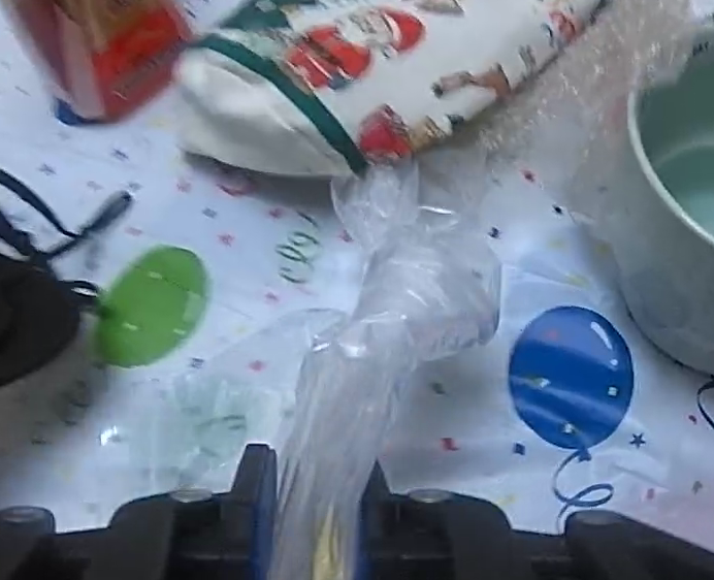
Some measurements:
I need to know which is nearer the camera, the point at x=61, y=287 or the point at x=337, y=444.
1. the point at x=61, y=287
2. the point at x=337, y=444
2
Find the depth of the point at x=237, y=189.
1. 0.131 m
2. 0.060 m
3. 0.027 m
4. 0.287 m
4
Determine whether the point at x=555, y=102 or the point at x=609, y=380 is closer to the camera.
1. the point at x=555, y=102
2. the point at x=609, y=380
2
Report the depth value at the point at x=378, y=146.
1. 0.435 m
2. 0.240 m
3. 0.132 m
2
